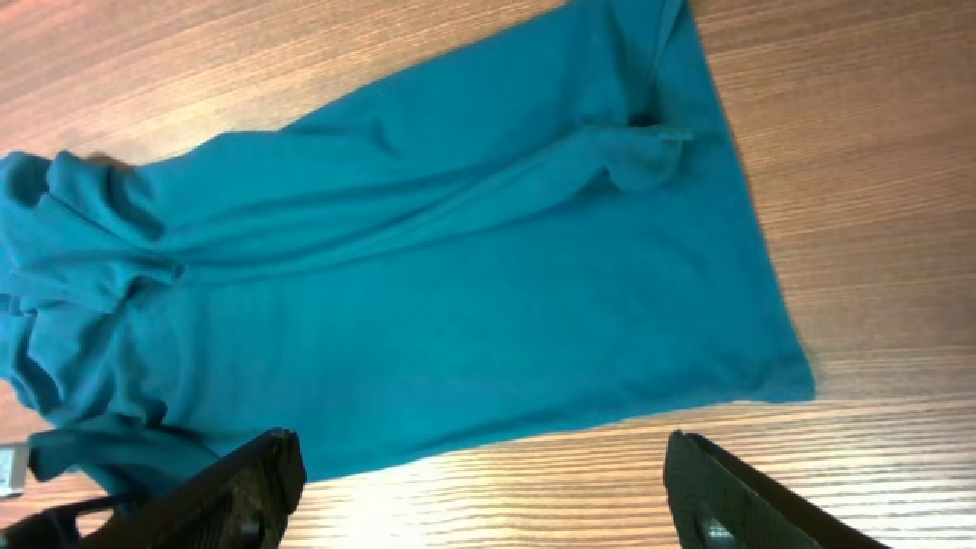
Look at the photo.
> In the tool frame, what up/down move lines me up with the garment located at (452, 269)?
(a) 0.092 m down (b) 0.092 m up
a
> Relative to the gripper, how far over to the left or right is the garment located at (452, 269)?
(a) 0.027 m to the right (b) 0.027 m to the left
b
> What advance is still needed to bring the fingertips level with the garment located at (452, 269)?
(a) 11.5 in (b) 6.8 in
a
